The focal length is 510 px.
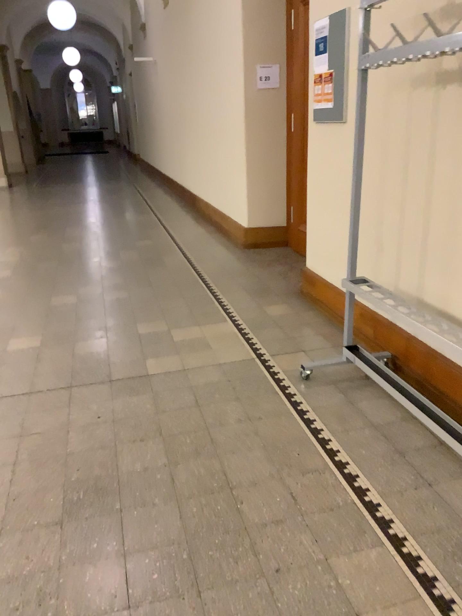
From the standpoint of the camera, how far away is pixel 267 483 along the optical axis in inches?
75.2

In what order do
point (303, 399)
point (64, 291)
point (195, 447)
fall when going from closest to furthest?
point (195, 447), point (303, 399), point (64, 291)

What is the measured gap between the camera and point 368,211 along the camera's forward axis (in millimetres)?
2793

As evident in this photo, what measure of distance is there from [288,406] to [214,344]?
0.82 m

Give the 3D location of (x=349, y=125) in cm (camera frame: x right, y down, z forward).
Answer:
(65, -97, 283)

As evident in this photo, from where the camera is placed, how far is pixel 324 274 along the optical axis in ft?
12.0

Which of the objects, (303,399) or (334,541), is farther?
(303,399)

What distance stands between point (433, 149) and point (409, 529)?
1.56 metres

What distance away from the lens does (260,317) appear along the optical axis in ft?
11.4

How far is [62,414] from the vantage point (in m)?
2.40

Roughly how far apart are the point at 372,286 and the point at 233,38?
10.6ft

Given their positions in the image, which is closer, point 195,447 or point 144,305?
point 195,447

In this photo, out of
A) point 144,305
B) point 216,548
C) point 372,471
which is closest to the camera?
point 216,548

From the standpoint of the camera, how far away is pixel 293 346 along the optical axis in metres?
3.01

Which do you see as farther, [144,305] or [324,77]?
[144,305]

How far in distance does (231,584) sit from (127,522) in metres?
0.43

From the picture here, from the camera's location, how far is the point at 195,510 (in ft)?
5.88

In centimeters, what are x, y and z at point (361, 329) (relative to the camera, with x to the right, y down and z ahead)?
(73, 16, 285)

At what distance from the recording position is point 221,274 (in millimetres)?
4402

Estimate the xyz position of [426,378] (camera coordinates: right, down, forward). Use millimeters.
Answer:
(944, 369, 2479)

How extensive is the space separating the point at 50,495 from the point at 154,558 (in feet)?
1.68

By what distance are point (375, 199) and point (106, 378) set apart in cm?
172

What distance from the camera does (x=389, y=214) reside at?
8.75 ft
